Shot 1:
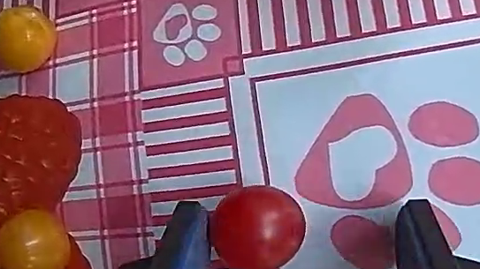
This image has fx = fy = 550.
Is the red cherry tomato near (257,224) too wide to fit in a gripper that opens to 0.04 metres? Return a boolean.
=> false
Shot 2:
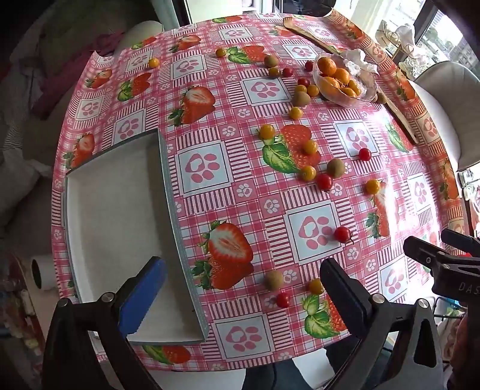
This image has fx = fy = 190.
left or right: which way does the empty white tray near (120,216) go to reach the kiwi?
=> right
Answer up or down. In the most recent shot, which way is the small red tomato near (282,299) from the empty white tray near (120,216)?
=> down
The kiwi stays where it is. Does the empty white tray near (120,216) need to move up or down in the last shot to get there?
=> down
